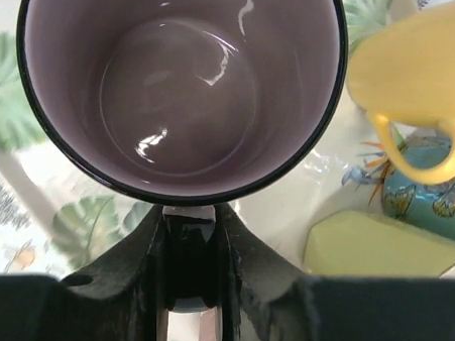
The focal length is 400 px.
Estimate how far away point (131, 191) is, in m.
0.101
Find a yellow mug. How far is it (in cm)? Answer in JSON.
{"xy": [436, 72], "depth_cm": 21.8}
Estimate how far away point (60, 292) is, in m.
0.036
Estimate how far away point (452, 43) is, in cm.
20.9
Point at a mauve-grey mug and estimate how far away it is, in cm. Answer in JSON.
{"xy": [183, 39], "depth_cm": 17.9}
